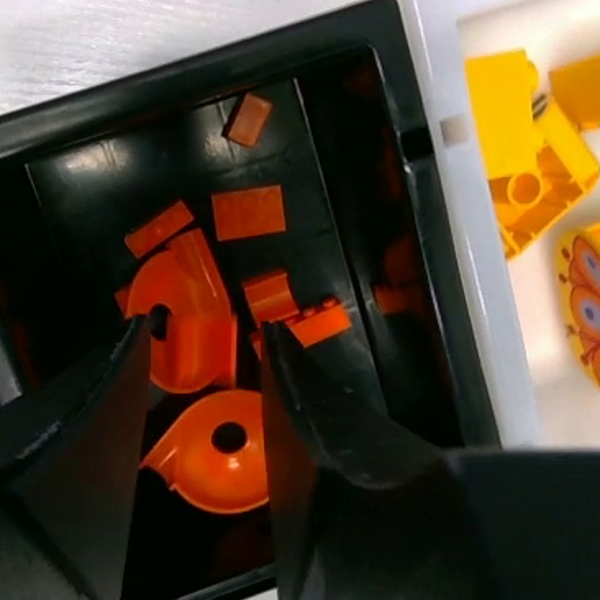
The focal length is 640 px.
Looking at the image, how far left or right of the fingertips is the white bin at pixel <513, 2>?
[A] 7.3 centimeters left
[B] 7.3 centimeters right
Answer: B
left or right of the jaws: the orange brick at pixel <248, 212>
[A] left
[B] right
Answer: B
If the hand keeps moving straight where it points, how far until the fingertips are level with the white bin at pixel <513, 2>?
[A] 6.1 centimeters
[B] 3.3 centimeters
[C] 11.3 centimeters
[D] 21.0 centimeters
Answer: A
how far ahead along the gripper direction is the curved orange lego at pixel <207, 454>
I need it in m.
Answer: 0.010 meters
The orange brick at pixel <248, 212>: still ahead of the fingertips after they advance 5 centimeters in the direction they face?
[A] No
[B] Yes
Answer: B
